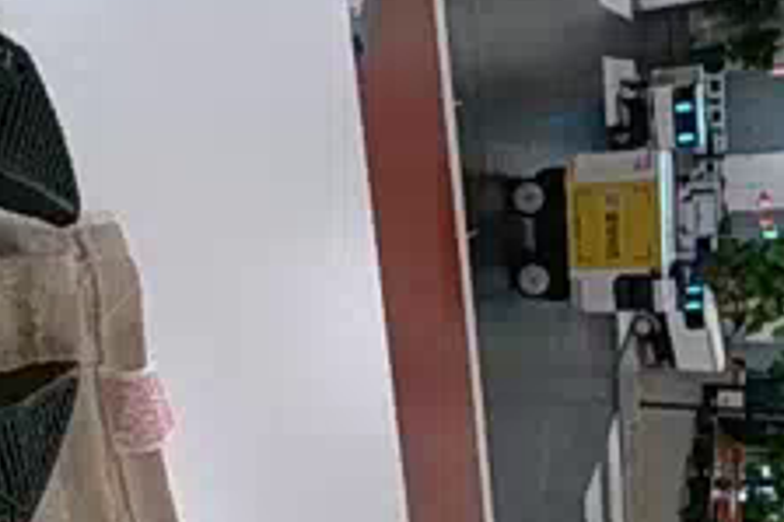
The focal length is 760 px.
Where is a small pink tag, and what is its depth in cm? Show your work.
Position in the image: (134, 401)
Edges: (128, 373), (149, 451)
Apparent size = √((149 - 128)² + (451 - 373)²) = 81 px
Physical size ≈ 2.5 cm
Distance = focal length · physical size / apparent size = 760 · 2.5 / 81 = 23.5 cm
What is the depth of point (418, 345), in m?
2.627
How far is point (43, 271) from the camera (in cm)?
20.5
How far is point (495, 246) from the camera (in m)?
3.368
